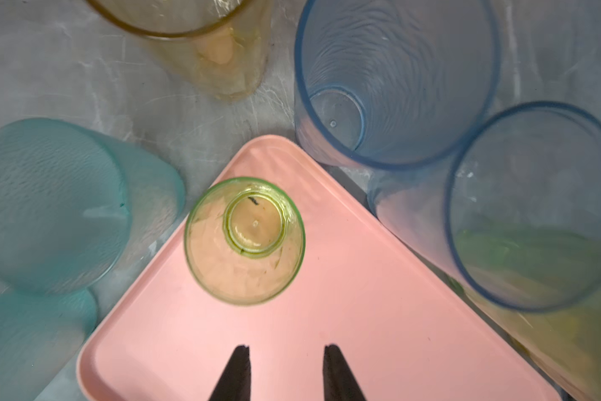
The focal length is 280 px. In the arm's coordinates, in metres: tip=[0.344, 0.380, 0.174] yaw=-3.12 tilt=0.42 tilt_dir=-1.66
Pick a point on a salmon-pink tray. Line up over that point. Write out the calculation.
Salmon-pink tray: at (457, 396)
Going straight down, the gripper lands at: (288, 283)
Gap right in the picture ≈ 0.163 m
Gap up in the picture ≈ -0.130 m
Picture right, in the arm's axes = (cos(yaw), sin(yaw)) = (cos(-3.12), sin(-3.12)) = (-1.000, -0.022)
Picture up, in the arm's axes = (-sin(yaw), cos(yaw)) = (0.022, -1.000)
Move = gap right · picture right + gap up · picture up = 0.163 · (-1.000, -0.022) + (-0.130) · (0.022, -1.000) = (-0.166, 0.126) m
New position = tip + move = (0.344, 0.380) + (-0.166, 0.126) = (0.178, 0.506) m
Length of the move = √((-0.166)² + 0.126²) = 0.208 m
Lined up before the move (within 0.02 m)? 0.208 ≥ 0.02, so no
